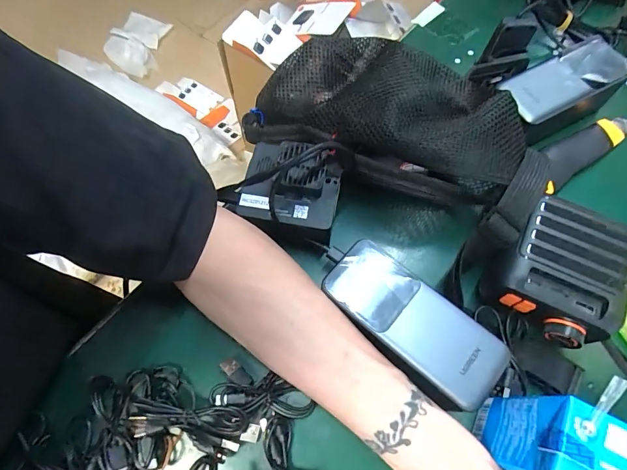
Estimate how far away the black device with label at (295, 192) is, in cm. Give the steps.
Endpoints: (245, 175), (339, 192)
Physical size ≈ 7.7 cm
Apparent size = √((339 − 245)² + (192 − 175)²) = 96 px
Focal length ≈ 380 px
Depth = focal length × physical size ÷ apparent size = 380 × 7.7 ÷ 96 = 30.5 cm
